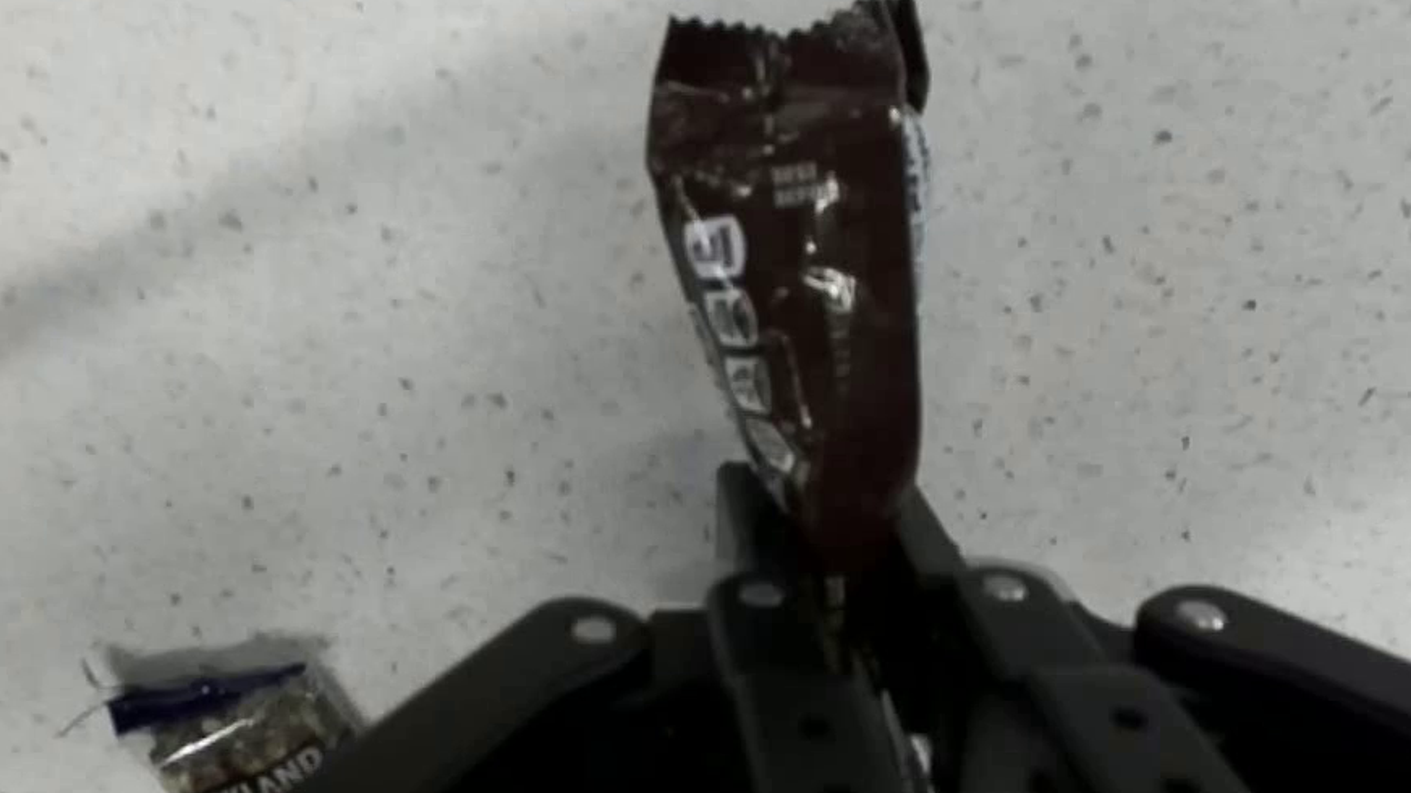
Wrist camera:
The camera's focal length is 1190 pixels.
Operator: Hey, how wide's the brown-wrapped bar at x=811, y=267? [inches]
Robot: 1.0 in
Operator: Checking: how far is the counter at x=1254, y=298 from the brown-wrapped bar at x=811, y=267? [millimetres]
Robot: 103 mm
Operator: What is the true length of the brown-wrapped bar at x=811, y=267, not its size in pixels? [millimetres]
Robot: 53 mm
